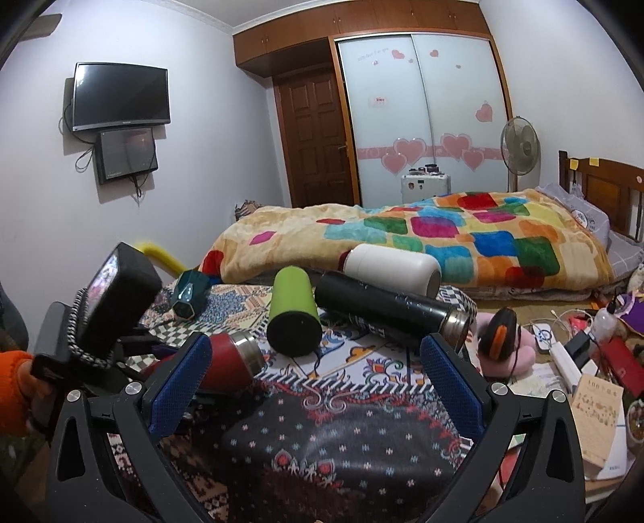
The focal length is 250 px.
Operator: How much distance separates the camera from the point at (367,189)? No need to be exact.
Robot: About 2160 millimeters.
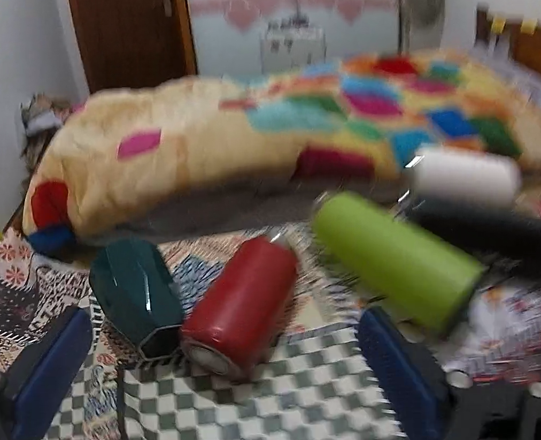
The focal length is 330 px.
Operator: How much distance separates the camera from the point at (210,318)? No need to be exact.
Robot: About 211 millimeters.
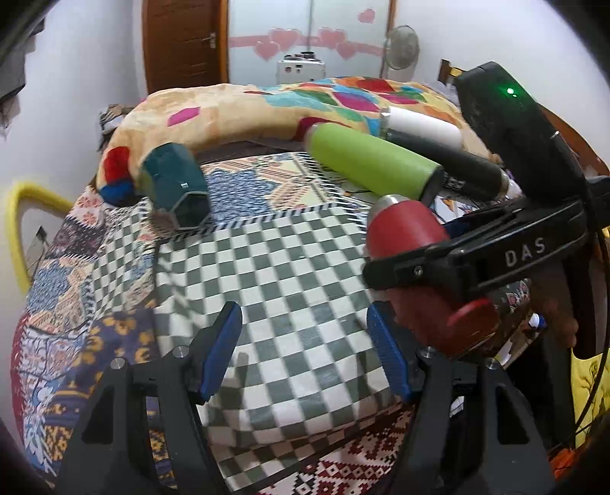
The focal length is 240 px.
Operator: How much distance separates the camera from the point at (168,285)? No need to be exact.
Robot: About 148 millimeters.
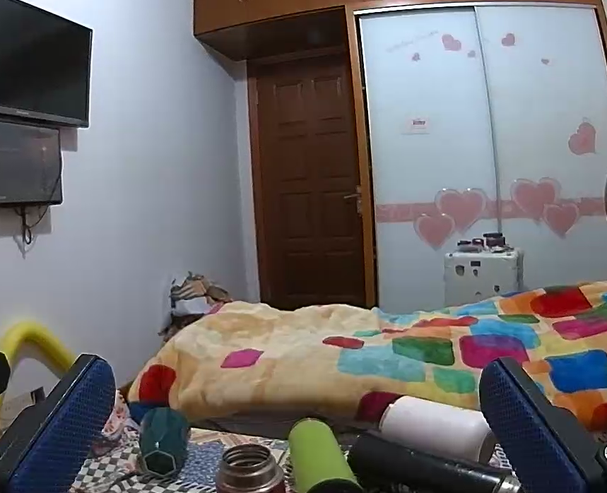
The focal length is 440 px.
Operator: How much distance separates the camera from the point at (586,354)? No need to be exact.
Robot: About 829 millimeters.
